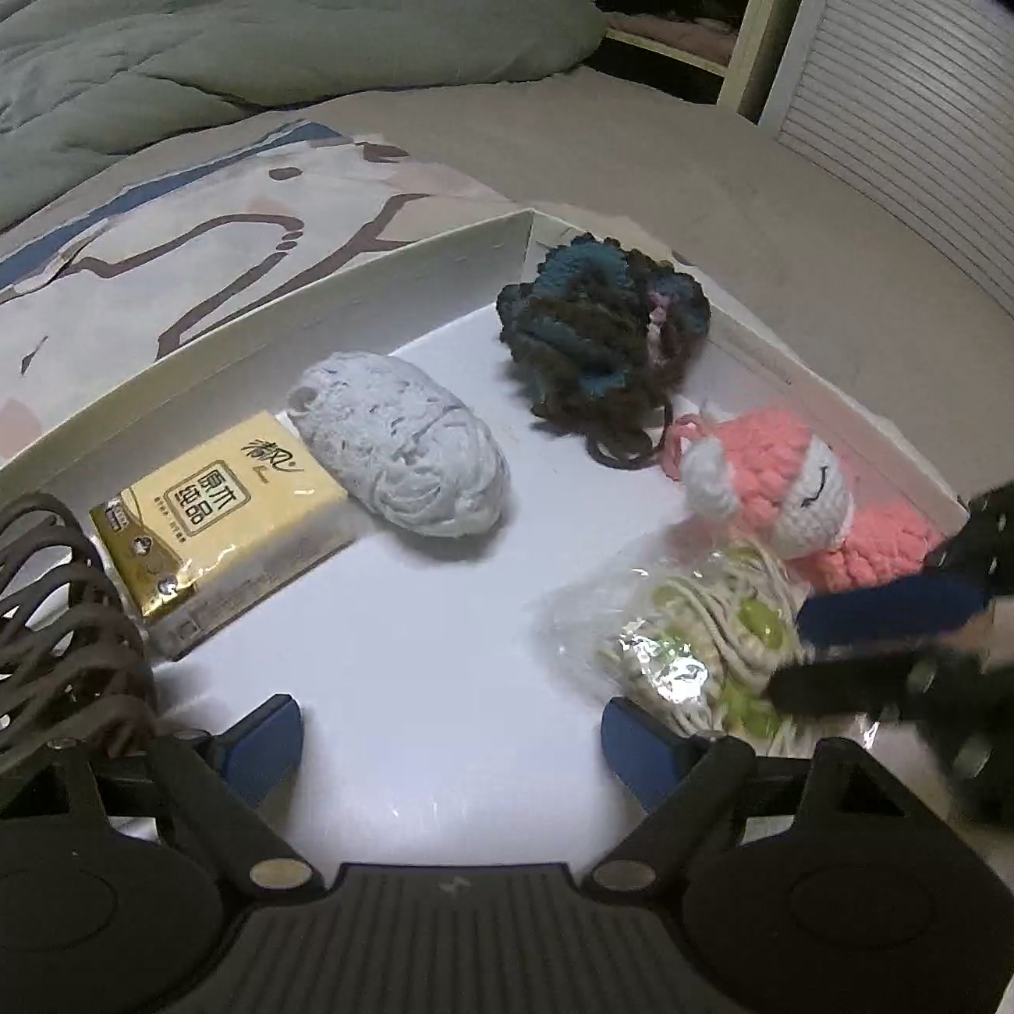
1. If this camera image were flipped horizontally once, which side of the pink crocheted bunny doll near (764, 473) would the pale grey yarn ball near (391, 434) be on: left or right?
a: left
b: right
b
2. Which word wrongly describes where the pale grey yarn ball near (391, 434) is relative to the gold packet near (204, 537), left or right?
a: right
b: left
b
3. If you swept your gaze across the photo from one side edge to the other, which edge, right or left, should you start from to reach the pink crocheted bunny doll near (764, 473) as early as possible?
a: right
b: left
a
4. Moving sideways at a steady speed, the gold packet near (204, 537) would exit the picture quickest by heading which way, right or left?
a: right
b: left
b
